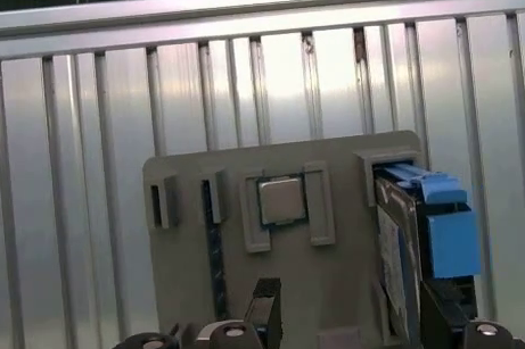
[request] From this photo, how wide is the small square silver chip in millimetres? A rough figure will do. Answer in a sentence.
[reply] To grasp the small square silver chip, the gripper must open about 31 mm.
[request] What's the range from the camera to the disk in millimetres? A rough figure will do. Answer in a sentence.
[reply] In camera coordinates, the disk has a depth of 227 mm.
